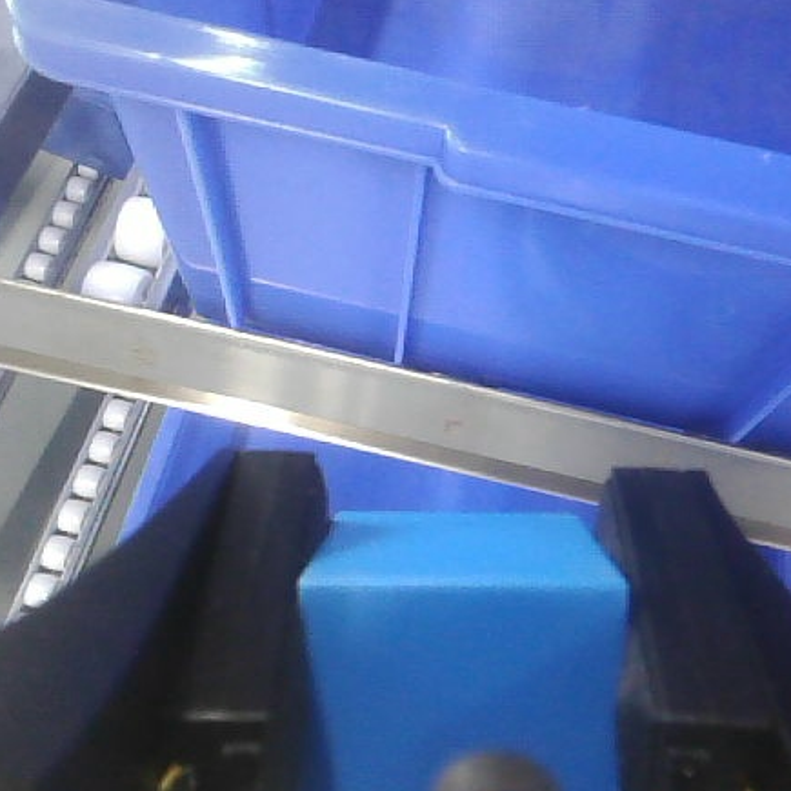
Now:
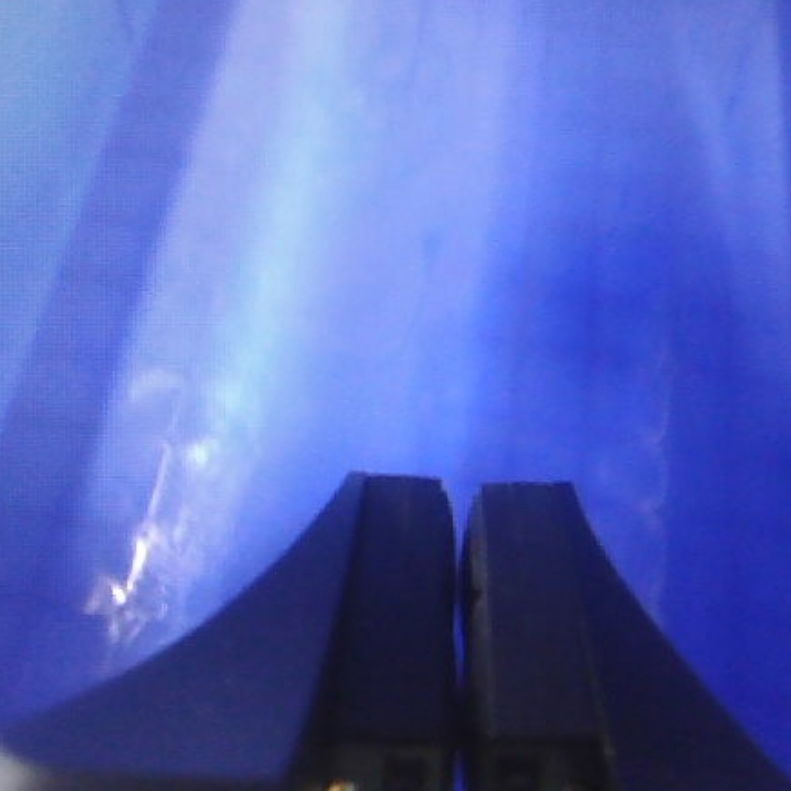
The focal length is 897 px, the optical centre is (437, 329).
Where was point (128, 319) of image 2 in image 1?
[378, 32]
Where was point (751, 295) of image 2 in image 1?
out of view
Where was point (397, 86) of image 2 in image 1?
out of view
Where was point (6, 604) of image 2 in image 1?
hidden
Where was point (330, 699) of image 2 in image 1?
on the gripper
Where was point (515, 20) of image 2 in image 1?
out of view
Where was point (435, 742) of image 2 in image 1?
on the gripper
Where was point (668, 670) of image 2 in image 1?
on the gripper
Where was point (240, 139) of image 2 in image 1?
out of view
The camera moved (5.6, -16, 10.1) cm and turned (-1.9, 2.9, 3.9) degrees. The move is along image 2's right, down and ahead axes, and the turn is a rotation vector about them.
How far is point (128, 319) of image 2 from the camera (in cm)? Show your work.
Match in image 1: (378, 32)
Lens distortion: small
Without the rotation = (378, 32) rotated by (1.9, -2.9, -3.9) degrees = (310, 3)
Shift in y = 3 − 319 = -316 px
Pixels from centre = 3 − 329 = -326 px
Depth = (focal length × move down − pixels from centre × move ahead) ÷ shift = (897 × (-16) − (-326) × 10.1) ÷ (-316) = (-14352 − (-3292.6)) ÷ (-316) = -11059.4 ÷ (-316) = 35.0 cm
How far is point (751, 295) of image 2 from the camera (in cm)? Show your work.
Match in image 1: out of view, so can't triangulate
Depth by eye ≈ 39.5 cm
